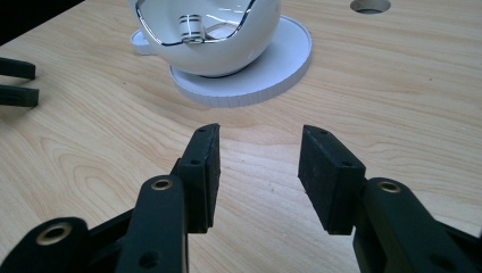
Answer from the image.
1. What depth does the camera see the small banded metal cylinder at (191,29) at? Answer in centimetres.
roughly 18.9cm
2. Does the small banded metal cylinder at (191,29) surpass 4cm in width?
no
